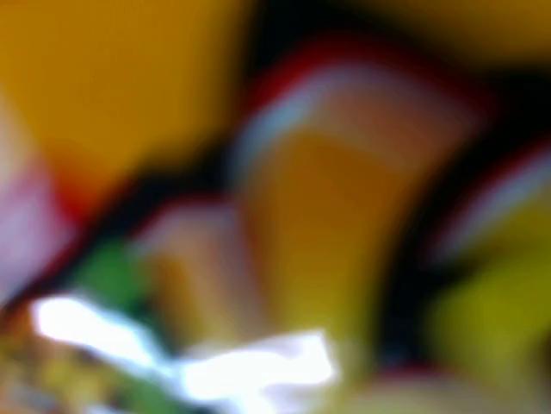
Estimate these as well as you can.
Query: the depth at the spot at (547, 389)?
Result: 94 millimetres
